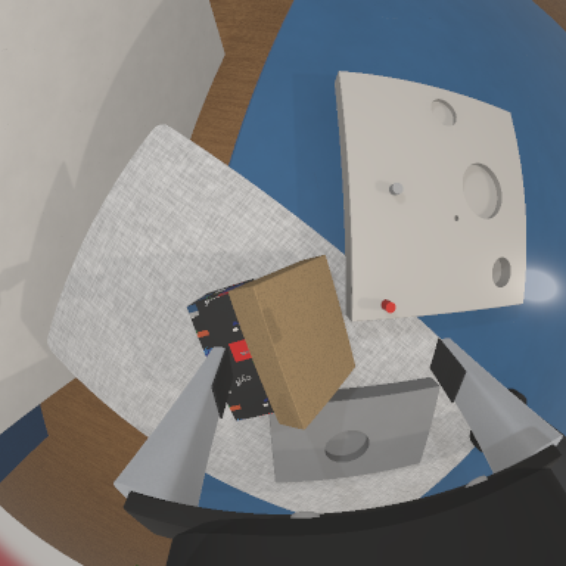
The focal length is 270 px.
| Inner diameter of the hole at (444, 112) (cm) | 2.8 |
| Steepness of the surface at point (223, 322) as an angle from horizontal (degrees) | 0 |
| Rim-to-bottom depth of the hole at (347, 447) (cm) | 1.0 |
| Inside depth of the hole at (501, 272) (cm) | 1.4 |
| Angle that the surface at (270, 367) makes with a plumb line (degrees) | 51 |
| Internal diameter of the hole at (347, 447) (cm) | 4.3 |
